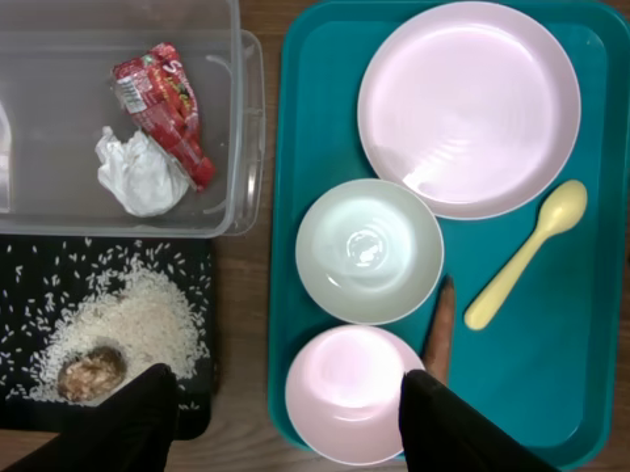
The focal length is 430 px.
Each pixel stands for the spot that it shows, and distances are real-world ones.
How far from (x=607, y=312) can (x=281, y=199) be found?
0.992 ft

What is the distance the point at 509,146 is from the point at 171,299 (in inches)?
13.41

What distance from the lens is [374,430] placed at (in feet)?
1.24

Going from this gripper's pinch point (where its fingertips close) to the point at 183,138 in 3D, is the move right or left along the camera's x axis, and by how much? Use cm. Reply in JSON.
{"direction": "left", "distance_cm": 10.8}

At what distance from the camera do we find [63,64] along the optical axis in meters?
0.40

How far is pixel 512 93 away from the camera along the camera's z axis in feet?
1.27

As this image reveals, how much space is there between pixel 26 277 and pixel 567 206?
51.2cm

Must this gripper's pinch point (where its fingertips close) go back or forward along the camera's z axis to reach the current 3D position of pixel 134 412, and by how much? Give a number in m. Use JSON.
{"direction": "back", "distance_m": 0.025}

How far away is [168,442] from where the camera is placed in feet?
0.30

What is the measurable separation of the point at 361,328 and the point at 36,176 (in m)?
0.34

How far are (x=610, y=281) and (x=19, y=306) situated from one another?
0.55 meters

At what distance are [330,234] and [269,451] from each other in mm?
221

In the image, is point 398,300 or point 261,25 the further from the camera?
point 261,25

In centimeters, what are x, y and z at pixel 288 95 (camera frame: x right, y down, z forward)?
(-2.5, -12.8, 38.7)

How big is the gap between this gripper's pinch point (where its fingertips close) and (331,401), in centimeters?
32.3

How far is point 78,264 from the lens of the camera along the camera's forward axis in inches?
15.91

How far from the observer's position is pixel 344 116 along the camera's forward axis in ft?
1.30

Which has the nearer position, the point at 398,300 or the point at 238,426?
the point at 398,300

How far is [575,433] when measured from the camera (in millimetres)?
398

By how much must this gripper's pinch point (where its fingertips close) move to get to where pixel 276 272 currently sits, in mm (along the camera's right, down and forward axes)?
(-29, -1, 294)

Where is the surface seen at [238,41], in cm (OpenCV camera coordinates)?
(-5.4, -13.7, 29.7)

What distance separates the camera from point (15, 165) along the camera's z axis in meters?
0.40

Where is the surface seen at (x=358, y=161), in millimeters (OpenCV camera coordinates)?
(40, -68, 396)

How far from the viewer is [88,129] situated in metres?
0.40

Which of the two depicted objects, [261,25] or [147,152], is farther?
[261,25]
